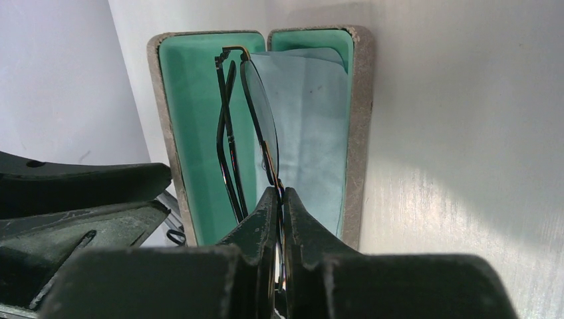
**Question:** Given the point at (500, 211) and the point at (37, 81), return the one closer to the camera.
**Answer:** The point at (500, 211).

**Question:** How far is the point at (301, 76) located from the point at (118, 58) in mm? Roughly is fine.
**Answer:** 589 mm.

**Question:** Work out how far the point at (352, 246) is from the point at (500, 211). Give it in mm. Roughly is fine.
**Answer:** 87 mm.

**Question:** Pick the nearer of the point at (352, 246) and the point at (386, 78).
**Answer:** The point at (386, 78).

**Question:** is the point at (118, 58) closer than 500 mm to the camera
**Answer:** No.

**Question:** Can you see whether the point at (138, 217) or the point at (301, 76) is farther from the camera?
**Answer:** The point at (301, 76).

